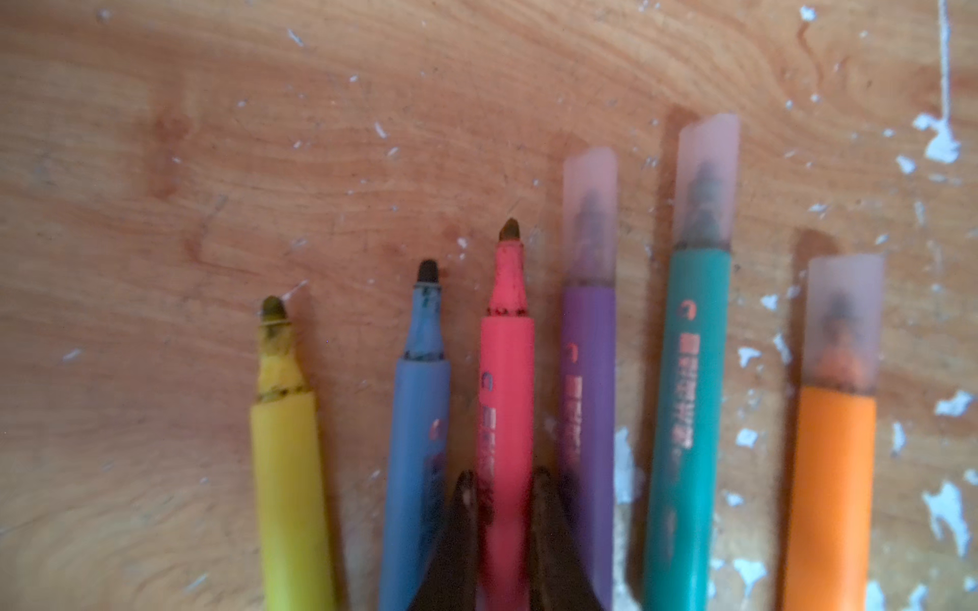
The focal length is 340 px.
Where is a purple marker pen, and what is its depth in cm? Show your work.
Pixel: (586, 444)
Edges: (561, 378), (615, 379)
Size in the image = √((615 - 561)² + (379 - 378)²) = 54 px
Physical size ≈ 1.4 cm
Depth = focal length · physical size / size in the image = 340 · 1.4 / 54 = 8.8 cm
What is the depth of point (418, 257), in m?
0.104
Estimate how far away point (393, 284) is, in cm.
10.4
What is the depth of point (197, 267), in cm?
10.3
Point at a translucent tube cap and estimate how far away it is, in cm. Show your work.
Pixel: (843, 310)
Edges: (838, 389), (847, 256)
Size in the image = √((847 - 838)² + (389 - 256)²) = 133 px
Physical size ≈ 3.5 cm
Depth = focal length · physical size / size in the image = 340 · 3.5 / 133 = 8.9 cm
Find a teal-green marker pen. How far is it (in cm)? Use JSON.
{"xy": [694, 338], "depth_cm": 9.3}
